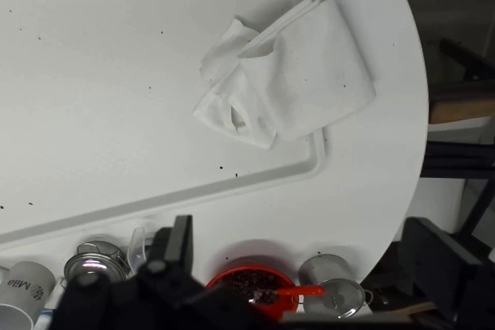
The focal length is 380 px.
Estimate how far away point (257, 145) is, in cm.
54.2
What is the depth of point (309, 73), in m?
0.446
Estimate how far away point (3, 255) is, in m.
0.634
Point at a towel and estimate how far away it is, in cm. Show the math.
Location: (300, 73)
Opposite edges: (201, 98), (361, 49)
Span in pixels = √((361 − 201)² + (98 − 49)²) = 167 px
Physical span ≈ 20.5 cm
Depth = focal length × physical span ÷ span in pixels = 380 × 20.5 ÷ 167 = 46.6 cm
